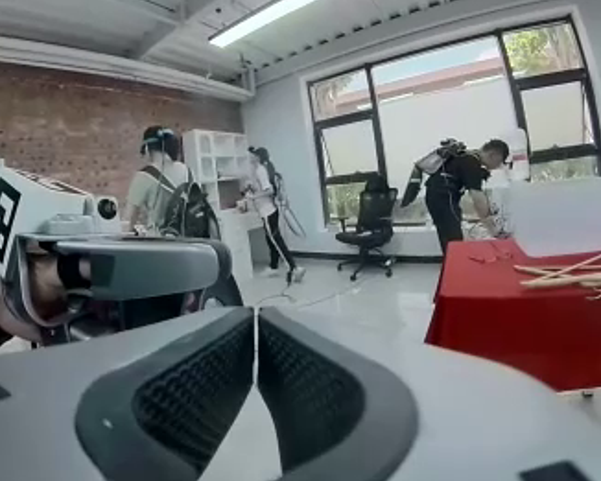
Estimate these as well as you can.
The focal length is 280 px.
### Which is closest to the camera between point (341,293) and point (146,266)?
Point (146,266).

### Which is closest to the camera between point (487,354) and point (205,150)?
Point (487,354).

### Which is closest to the camera between point (436,102) and point (456,227)?
Point (456,227).

### More than 2.4 feet between the camera and point (76,28)?
Yes.

